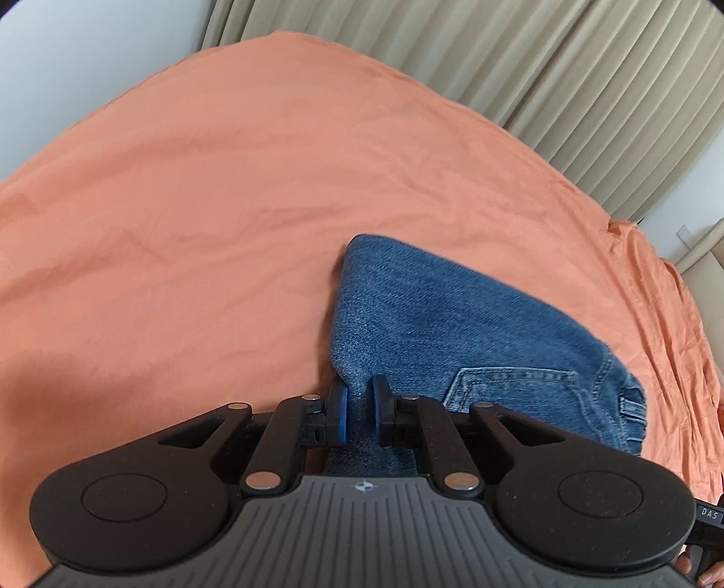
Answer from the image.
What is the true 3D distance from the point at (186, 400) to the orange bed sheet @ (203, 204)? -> 109 millimeters
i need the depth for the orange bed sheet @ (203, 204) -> 168 millimeters
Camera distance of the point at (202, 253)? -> 152 millimeters
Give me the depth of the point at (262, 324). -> 148 millimeters
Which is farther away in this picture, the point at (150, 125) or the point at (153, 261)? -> the point at (150, 125)
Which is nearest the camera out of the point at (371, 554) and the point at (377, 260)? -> the point at (371, 554)
